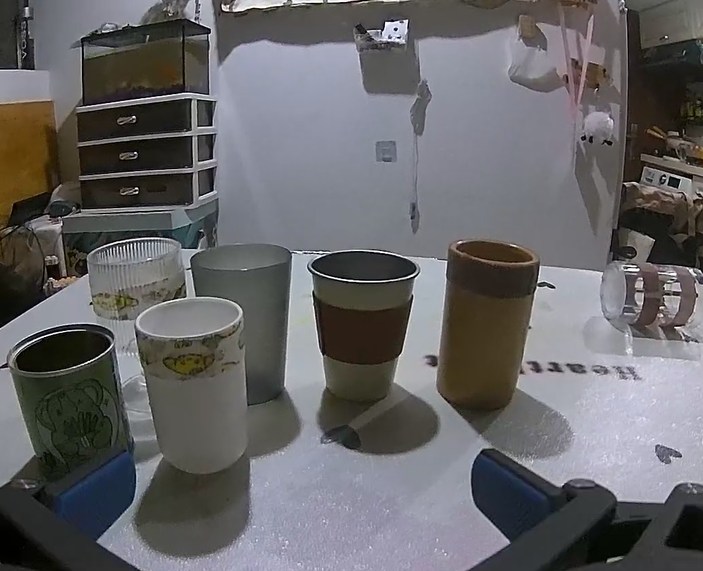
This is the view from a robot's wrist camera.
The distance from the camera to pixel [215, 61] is 1.291 metres.
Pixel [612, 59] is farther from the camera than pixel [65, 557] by 1.115 metres.
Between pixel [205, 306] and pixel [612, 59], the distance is 1.359 metres.
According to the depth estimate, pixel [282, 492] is 0.291 metres from the camera.
